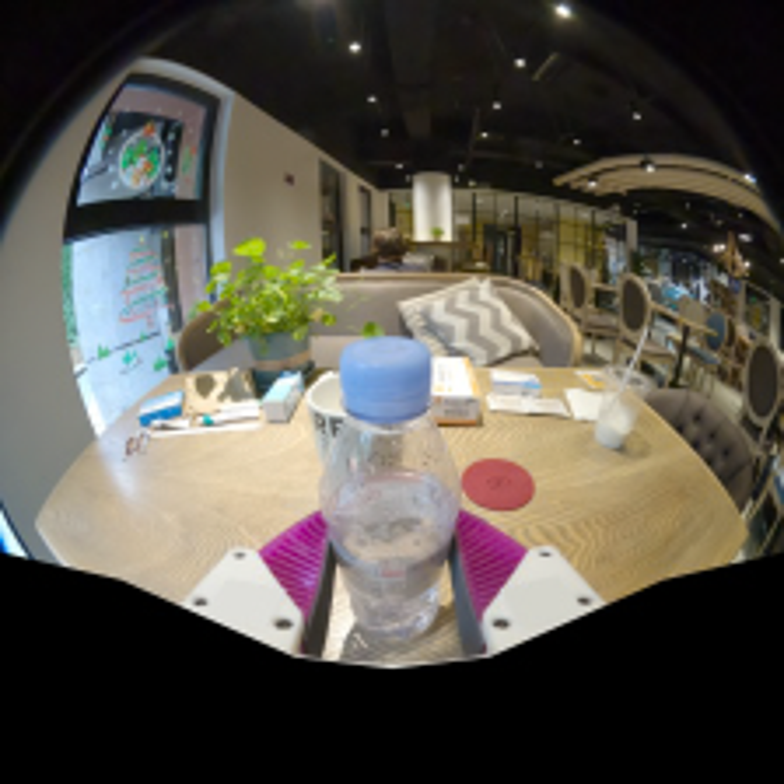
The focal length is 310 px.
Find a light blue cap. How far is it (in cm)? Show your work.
Position in the image: (383, 379)
Opposite edges: (341, 379), (428, 379)
Apparent span = 428 − 341 = 87 px
Real span ≈ 2.6 cm
Distance from the camera = focal length × real span ÷ apparent span = 310 × 2.6 ÷ 87 = 9.3 cm
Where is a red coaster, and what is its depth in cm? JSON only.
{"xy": [502, 484], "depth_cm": 33.4}
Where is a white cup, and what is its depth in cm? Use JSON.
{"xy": [327, 414], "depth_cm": 24.2}
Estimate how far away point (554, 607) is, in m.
0.060
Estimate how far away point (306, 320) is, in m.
0.552
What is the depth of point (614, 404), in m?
0.354
